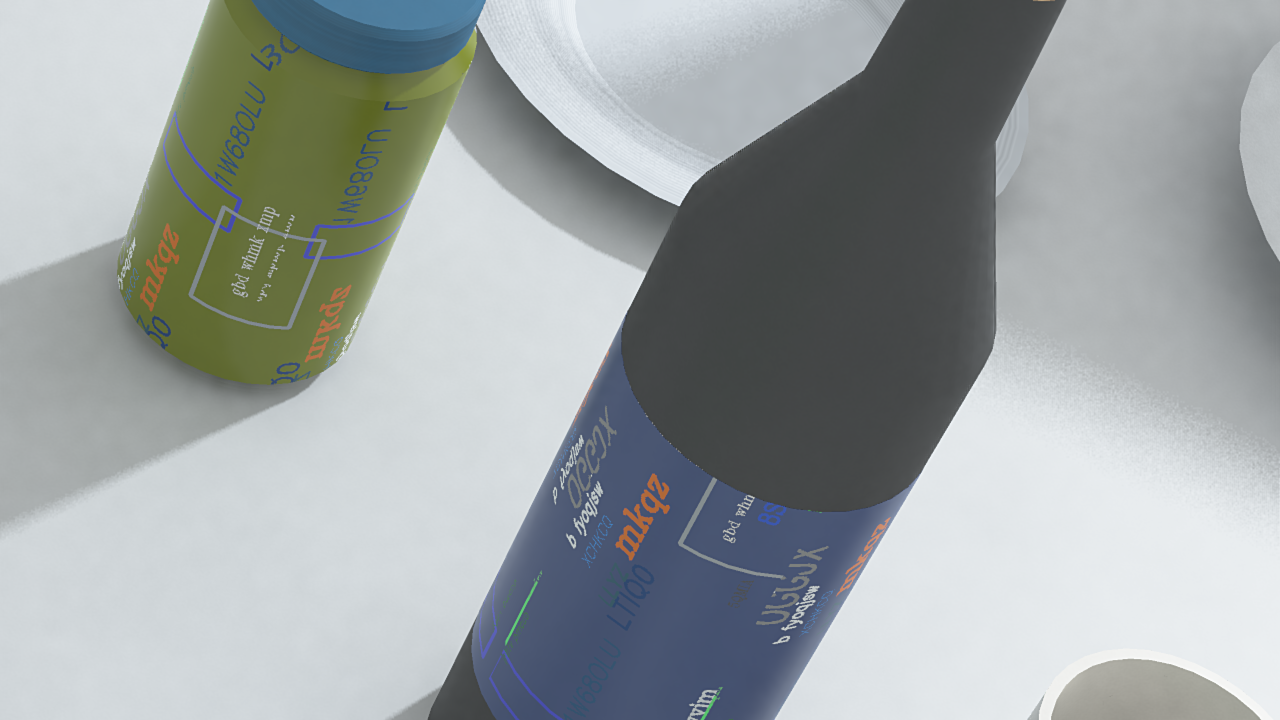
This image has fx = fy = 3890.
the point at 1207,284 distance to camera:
121 cm
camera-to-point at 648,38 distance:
119 cm
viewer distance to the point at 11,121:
107 cm
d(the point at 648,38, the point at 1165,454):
20 cm
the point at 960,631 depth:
106 cm
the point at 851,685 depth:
104 cm
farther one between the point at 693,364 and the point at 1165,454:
The point at 1165,454
